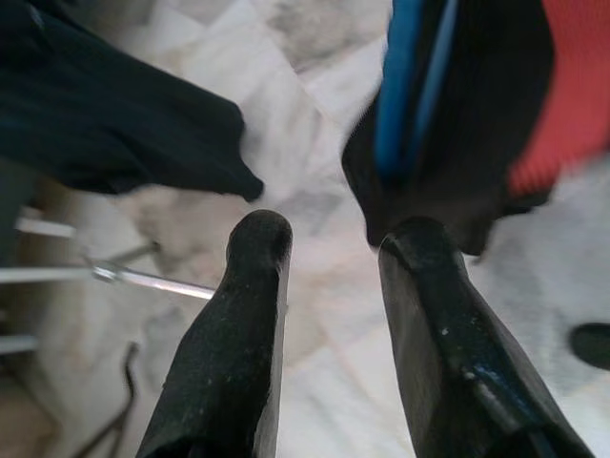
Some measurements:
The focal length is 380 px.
nearest pick (the surface at (x=261, y=232), the surface at (x=182, y=247)) = surface at (x=261, y=232)
distance camera to the surface at (x=148, y=258) (inches) = 38.5
est. distance the surface at (x=133, y=160) to the surface at (x=221, y=31) (inches) = 24.6
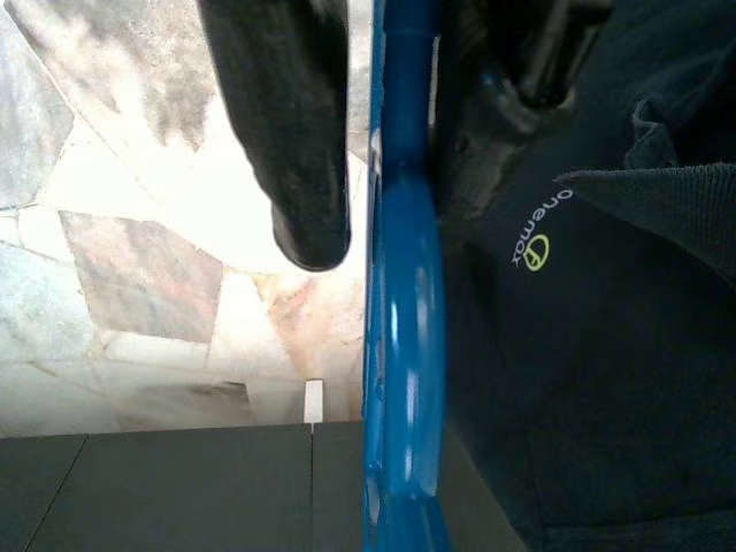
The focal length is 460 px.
nearest pick (the surface at (x=110, y=316), the surface at (x=158, y=58)) = surface at (x=158, y=58)
distance camera to the surface at (x=166, y=281) (inches) = 30.9
est. distance the surface at (x=194, y=323) to the surface at (x=314, y=487) (inches) = 15.8
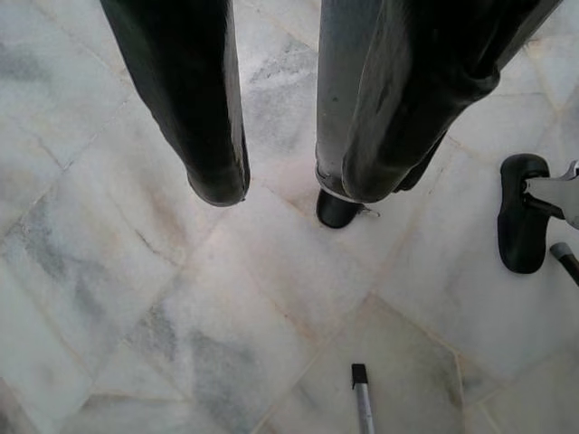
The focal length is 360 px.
distance camera to the surface at (x=343, y=299) (inches) = 22.3
est. distance the surface at (x=183, y=299) to the surface at (x=343, y=299) (inches) = 10.0
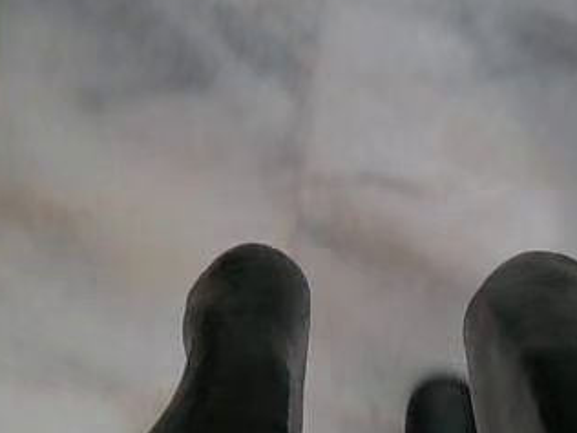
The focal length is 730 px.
distance camera to the surface at (x=26, y=368) (inches) = 23.7
est. distance the surface at (x=243, y=2) to the surface at (x=26, y=368) (inches) = 13.5
